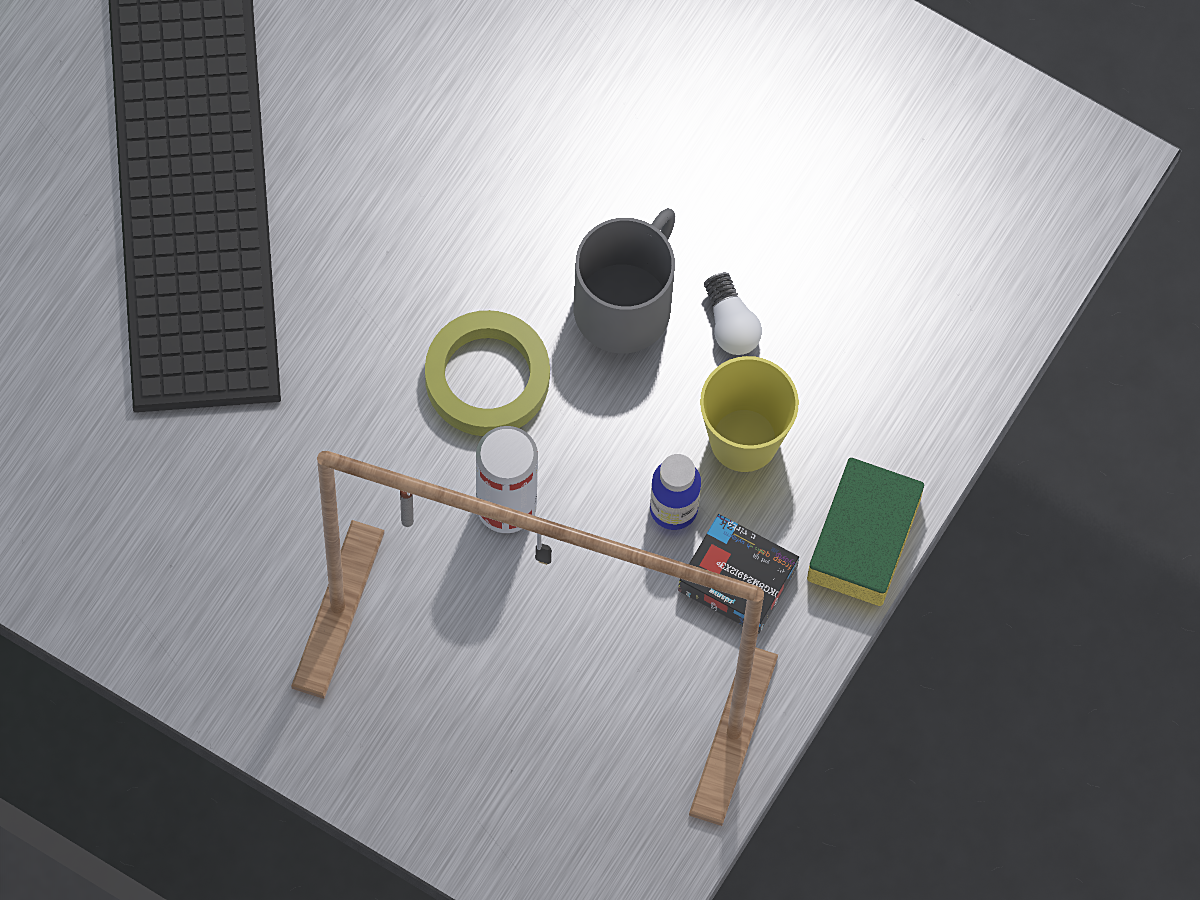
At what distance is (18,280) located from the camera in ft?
14.654

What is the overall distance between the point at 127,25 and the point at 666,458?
0.659m

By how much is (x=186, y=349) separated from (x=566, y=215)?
1.189ft

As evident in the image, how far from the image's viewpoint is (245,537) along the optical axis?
4.388 metres

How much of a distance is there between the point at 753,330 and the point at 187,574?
21.28 inches

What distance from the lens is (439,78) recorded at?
4544mm

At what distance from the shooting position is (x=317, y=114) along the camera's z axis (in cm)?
452.9

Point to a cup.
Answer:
(748, 411)

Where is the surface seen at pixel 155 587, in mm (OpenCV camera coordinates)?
(-386, 119, 4370)

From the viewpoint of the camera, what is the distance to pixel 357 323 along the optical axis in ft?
14.630

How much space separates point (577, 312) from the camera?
14.555ft

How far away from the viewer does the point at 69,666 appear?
4.344 m

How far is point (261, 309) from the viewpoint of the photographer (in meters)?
4.447

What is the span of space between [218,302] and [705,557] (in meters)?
0.491

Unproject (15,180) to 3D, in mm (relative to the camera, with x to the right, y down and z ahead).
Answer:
(-523, -241, 4500)

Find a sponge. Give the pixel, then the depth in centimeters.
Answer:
(865, 531), 435.8 centimeters
